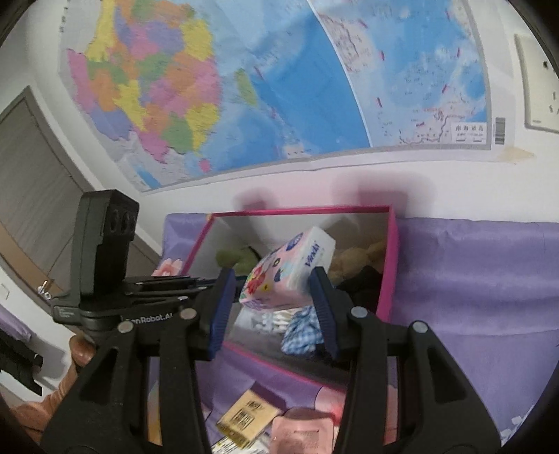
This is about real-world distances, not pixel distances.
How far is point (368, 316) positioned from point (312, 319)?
0.117 meters

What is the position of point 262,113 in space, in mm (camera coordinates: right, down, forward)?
(-10, -120, 222)

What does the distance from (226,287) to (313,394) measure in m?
0.205

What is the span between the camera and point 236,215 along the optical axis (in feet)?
1.081

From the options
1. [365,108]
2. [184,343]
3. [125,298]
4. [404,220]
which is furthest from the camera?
[404,220]

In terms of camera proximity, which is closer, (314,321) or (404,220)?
(314,321)

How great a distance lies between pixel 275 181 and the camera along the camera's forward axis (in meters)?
0.310

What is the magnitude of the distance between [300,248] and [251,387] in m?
0.234

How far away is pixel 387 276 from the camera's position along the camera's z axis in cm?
15.7

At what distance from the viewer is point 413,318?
0.627ft

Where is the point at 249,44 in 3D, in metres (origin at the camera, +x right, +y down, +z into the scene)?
(-0.022, -0.171, 0.158)

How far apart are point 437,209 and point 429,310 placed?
0.120 metres

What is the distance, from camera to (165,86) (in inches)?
9.55

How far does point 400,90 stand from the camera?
13.2 centimetres

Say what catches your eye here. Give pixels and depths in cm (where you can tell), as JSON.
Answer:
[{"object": "pink-rimmed box", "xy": [391, 265]}, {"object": "pink floral tissue pack", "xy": [290, 271], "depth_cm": 11.3}]

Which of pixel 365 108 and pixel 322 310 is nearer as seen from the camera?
pixel 322 310

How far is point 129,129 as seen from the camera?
0.384 metres

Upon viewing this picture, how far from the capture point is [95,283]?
4.15 inches
